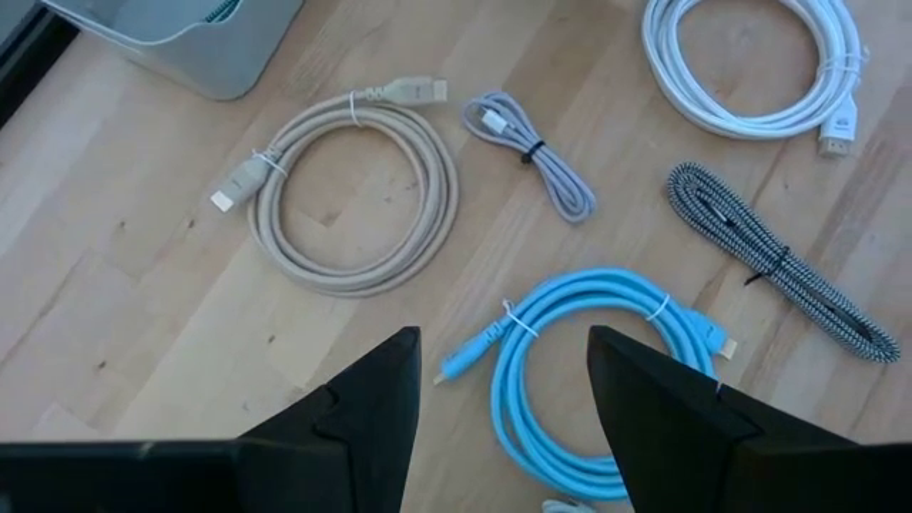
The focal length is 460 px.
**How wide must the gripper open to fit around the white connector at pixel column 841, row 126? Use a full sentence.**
The width of the white connector at pixel column 841, row 126 is 2.1 cm.

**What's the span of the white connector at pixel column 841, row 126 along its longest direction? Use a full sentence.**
The longest visible dimension of the white connector at pixel column 841, row 126 is 3.5 cm.

